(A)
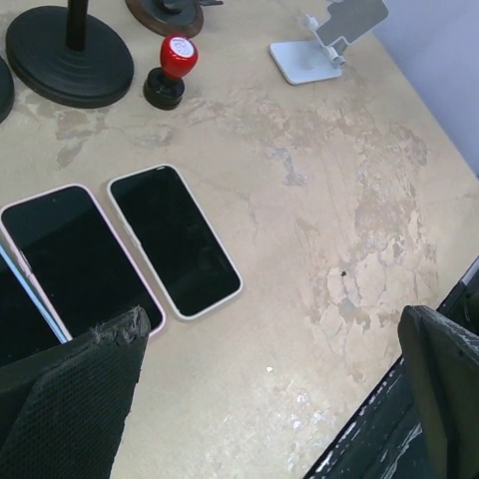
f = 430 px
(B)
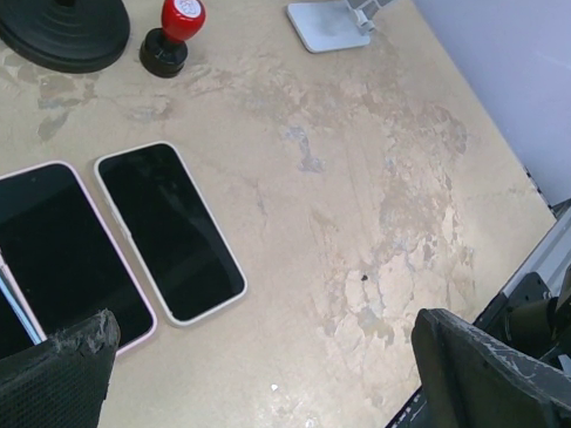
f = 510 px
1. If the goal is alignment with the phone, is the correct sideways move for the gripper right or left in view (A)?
Left.
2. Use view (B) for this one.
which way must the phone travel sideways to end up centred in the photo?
Right.
